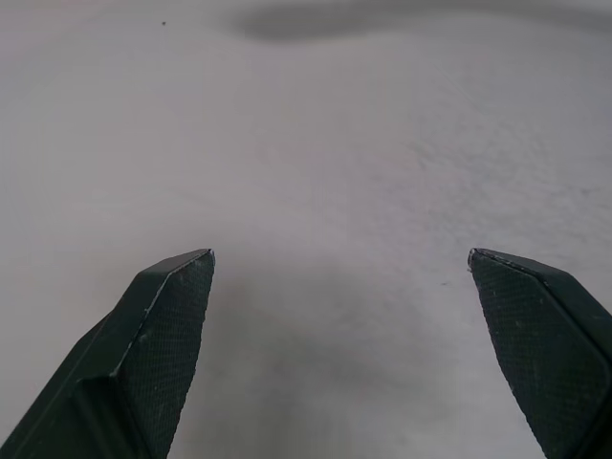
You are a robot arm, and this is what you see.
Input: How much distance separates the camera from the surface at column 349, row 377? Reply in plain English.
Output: Maybe 14.0 cm.
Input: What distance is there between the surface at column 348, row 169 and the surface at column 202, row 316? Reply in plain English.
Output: Somewhere around 14.0 cm.
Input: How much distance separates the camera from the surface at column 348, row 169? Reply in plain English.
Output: Maybe 21.3 cm.
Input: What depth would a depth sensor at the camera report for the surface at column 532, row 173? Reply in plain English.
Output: It's 20.6 cm away.
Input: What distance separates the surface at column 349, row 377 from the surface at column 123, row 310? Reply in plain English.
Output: Roughly 9.8 cm in a straight line.
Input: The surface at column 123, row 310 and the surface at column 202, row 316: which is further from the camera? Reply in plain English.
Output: Probably the surface at column 202, row 316.
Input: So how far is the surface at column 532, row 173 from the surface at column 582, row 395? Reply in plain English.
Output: Roughly 17.6 cm in a straight line.
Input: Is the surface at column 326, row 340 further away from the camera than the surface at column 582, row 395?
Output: yep
